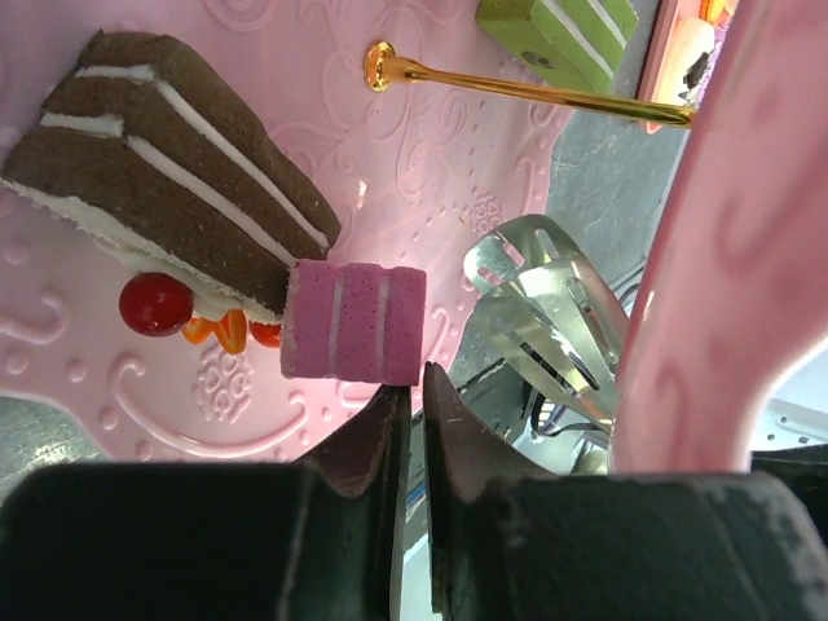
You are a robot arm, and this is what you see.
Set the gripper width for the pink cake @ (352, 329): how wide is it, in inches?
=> 1.3 inches
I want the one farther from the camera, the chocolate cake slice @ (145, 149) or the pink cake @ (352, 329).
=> the pink cake
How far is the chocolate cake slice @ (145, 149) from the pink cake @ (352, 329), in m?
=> 0.055 metres
